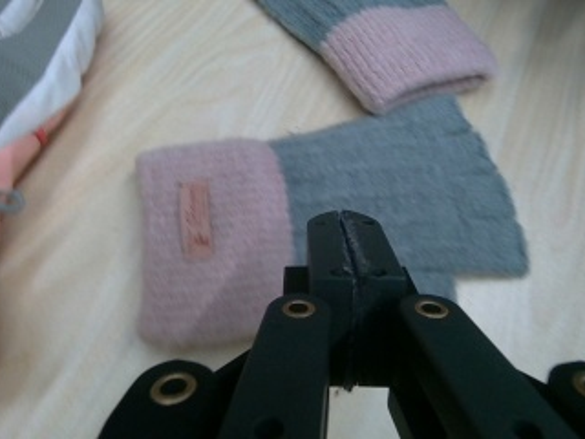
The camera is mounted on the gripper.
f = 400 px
### What's the camera's distance to the spot at <143, 117>? (in m) No need to be exact. Leave out the unit.
0.19

### distance from camera to the spot at <278, 352>? (in m) No need to be exact. Leave out the unit.
0.06

### In terms of depth, which comes first from the camera: the spot at <203, 288> or the spot at <468, 123>?
spot at <203, 288>

### Tell me how far into the scene the spot at <456, 167> sits, measured from the camera. (in m) No need to be exact. Leave out the unit.
0.18

### Compute the norm of the vector from the spot at <143, 117> to the spot at <26, 185>. (in m) No need to be exact. Leave out the unit.
0.06

### What's the distance between the spot at <278, 352> and the spot at <90, 123>? (in m) No need to be exact. Leave out the unit.
0.16

### The spot at <90, 123> — depth? (in m) No need to be exact. Leave out the unit.
0.18

### Depth reading at the spot at <26, 185>? (in m) No need to be exact. Leave out the unit.
0.17

